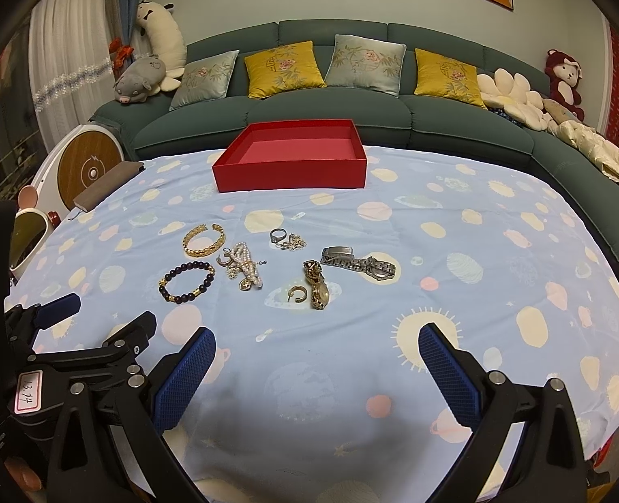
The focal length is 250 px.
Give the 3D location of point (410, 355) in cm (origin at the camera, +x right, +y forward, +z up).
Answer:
(8.4, 18.4, -8.7)

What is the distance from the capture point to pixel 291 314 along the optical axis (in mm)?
222

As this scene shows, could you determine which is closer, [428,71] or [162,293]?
[162,293]

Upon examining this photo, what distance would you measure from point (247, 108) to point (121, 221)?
0.861m

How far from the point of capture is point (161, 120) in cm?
104.5

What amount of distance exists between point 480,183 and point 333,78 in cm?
113.3

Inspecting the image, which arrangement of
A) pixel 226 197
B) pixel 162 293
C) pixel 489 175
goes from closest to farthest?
pixel 162 293 → pixel 226 197 → pixel 489 175

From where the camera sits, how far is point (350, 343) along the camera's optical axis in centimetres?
19.8

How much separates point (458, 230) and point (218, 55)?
1.682m

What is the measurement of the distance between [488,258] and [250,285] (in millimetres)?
281

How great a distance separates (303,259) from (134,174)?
1.796ft

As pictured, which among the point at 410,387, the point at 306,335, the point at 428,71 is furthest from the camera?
the point at 428,71

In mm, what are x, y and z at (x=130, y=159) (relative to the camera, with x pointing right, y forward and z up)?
(-1038, 1097, 530)

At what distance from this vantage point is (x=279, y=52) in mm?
1091

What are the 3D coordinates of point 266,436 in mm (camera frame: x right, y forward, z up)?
(-32, 144, -135)

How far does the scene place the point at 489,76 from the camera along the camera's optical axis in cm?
97.7

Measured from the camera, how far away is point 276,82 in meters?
1.096

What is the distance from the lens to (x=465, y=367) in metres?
0.069

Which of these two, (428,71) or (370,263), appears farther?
(428,71)

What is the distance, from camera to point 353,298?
231 millimetres

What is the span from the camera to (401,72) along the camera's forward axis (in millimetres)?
1083

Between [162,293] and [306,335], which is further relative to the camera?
[162,293]

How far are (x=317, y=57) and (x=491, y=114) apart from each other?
40.55 inches
